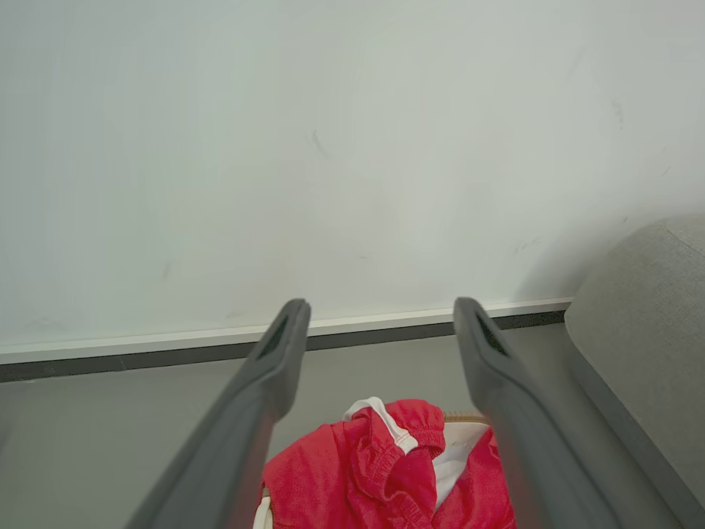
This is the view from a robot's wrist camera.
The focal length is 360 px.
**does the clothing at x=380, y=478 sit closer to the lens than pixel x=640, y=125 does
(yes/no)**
yes

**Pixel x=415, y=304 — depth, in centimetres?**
It's 65.4 cm away.

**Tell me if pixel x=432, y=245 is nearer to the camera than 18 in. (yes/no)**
no

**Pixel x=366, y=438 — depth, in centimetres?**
Approximately 37.4 cm.

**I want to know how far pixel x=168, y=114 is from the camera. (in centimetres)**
40.4 cm from the camera.

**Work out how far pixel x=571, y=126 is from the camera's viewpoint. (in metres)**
Its depth is about 0.500 m.

